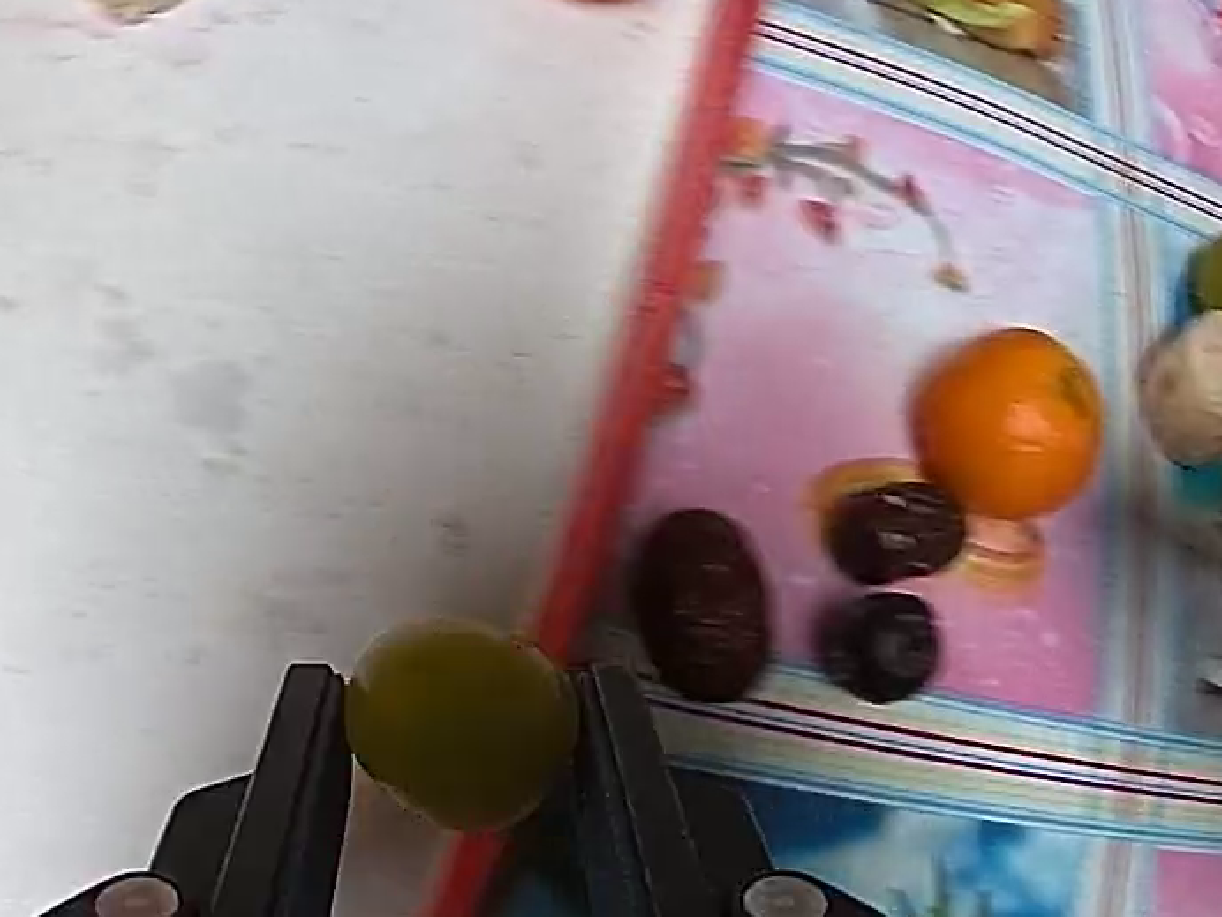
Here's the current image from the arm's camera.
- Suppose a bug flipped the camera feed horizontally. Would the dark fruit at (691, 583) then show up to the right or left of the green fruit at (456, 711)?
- Left.
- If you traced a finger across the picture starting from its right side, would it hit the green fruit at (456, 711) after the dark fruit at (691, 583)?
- Yes.
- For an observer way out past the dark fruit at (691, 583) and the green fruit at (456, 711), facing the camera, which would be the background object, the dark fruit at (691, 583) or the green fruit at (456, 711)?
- The green fruit.
